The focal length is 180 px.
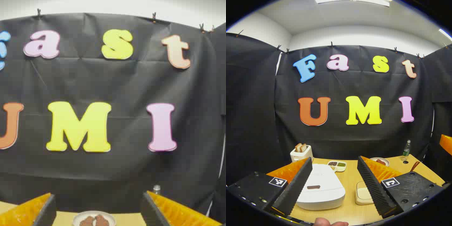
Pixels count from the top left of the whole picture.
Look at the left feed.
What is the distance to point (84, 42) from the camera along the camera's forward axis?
1054mm

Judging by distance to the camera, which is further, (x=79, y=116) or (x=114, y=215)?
(x=79, y=116)

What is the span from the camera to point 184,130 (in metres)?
1.002

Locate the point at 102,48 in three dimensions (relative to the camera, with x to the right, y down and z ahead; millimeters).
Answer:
(-62, -479, 1068)

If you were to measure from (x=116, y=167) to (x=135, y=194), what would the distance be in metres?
0.221

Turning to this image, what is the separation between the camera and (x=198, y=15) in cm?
132.8

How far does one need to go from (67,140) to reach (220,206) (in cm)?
110.4

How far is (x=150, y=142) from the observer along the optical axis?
3.162ft

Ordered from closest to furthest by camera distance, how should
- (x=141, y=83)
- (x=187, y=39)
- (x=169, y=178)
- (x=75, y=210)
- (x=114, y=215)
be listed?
(x=114, y=215) → (x=75, y=210) → (x=169, y=178) → (x=141, y=83) → (x=187, y=39)

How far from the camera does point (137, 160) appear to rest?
93.3 cm

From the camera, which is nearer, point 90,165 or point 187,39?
point 90,165

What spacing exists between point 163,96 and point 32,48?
2.942 feet

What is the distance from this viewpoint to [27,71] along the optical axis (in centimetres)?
94.6

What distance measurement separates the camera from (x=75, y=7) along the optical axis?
3.780 ft

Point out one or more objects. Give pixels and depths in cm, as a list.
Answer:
- plate [94, 223]: 63.6 cm

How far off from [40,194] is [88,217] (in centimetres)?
33.1

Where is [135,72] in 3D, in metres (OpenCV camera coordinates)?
(0.142, -0.286, 1.065)

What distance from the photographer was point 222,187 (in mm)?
885
